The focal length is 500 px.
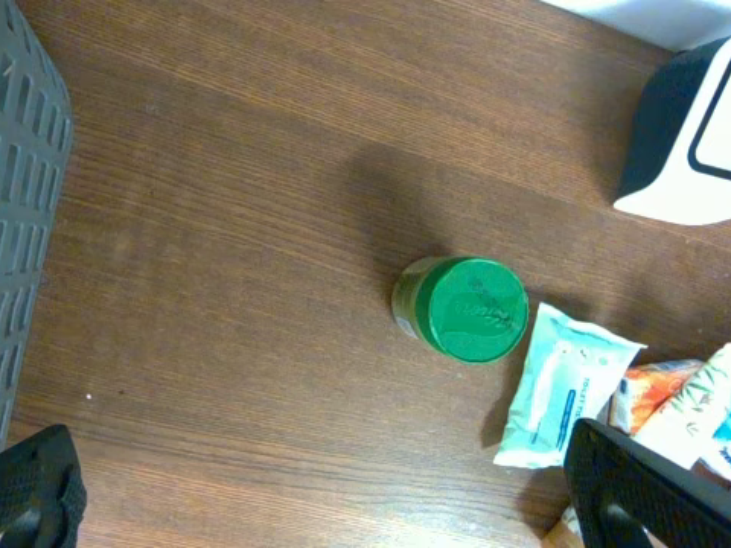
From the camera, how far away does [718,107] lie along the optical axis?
35.5 cm

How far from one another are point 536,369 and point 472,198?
142 millimetres

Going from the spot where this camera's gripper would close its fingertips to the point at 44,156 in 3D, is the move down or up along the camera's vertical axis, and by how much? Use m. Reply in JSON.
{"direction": "up", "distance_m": 0.104}

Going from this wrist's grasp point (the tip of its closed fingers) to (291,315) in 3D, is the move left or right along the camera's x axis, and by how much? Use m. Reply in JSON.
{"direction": "left", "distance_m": 0.047}

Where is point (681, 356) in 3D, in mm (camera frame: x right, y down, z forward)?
(272, 72, 447)

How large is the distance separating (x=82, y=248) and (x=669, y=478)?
357 mm

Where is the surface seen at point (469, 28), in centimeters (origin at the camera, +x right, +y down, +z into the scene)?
(8.1, -19.4, 39.5)

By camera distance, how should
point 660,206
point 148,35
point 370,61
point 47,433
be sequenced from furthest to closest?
1. point 660,206
2. point 370,61
3. point 148,35
4. point 47,433

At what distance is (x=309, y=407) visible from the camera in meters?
0.374

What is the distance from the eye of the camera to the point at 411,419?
0.393 m

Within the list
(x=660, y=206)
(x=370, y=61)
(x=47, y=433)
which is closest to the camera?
(x=47, y=433)

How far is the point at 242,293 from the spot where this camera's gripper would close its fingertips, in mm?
278

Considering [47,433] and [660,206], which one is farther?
[660,206]

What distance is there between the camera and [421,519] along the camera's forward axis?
39.7 centimetres

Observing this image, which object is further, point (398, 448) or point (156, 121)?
point (398, 448)

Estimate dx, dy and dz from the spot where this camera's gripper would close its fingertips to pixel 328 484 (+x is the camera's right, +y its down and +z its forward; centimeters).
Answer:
(-2.1, 12.9, 28.4)

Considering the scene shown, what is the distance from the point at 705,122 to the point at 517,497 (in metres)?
0.314

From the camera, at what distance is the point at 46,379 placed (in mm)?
329

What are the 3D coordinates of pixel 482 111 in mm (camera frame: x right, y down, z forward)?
(91, -128, 399)

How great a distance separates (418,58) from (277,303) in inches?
8.56

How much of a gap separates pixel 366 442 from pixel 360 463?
0.017 m

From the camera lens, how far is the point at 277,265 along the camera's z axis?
36.5cm

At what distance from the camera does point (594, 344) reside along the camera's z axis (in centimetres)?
39.2

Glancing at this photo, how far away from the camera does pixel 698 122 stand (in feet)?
1.170

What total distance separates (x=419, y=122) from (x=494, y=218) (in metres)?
0.096

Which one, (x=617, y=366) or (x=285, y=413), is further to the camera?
(x=617, y=366)

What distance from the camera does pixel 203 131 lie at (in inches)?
13.78
